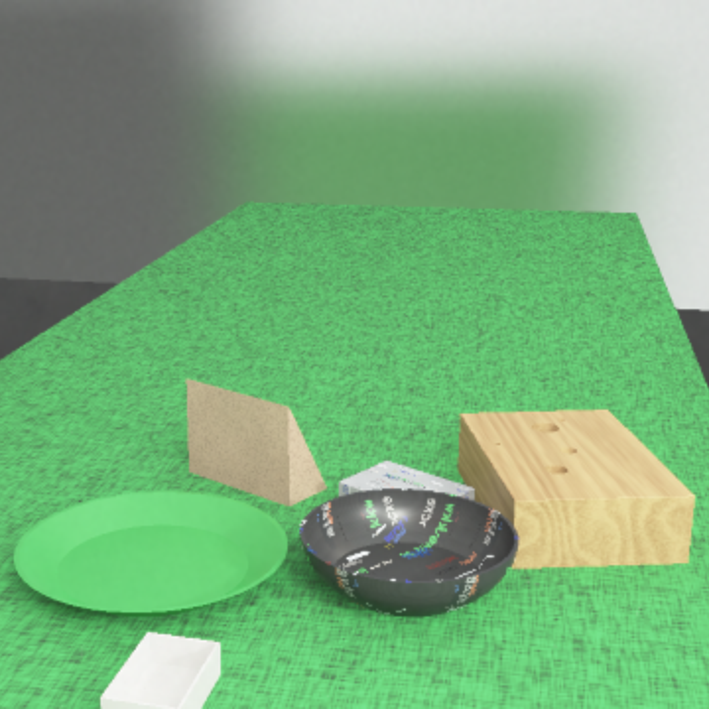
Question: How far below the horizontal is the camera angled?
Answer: ~17 degrees

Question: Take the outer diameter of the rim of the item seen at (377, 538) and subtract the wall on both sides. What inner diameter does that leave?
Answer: ~132 millimetres

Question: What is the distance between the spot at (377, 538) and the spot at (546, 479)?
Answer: ~121 millimetres

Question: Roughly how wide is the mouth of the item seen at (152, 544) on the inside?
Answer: ~172 millimetres

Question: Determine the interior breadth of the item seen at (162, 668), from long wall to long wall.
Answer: ~40 millimetres

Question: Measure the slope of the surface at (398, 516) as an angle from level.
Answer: ~57 degrees

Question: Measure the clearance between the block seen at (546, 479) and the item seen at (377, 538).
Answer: ~7 millimetres

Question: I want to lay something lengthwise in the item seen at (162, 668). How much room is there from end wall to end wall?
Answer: ~64 millimetres

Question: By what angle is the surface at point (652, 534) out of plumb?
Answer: ~0 degrees

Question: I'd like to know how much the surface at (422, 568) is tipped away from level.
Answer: ~0 degrees

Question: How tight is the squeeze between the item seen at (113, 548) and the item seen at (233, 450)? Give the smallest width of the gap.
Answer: ~48 millimetres

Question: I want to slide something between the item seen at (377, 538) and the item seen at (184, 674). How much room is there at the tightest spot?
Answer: ~87 millimetres

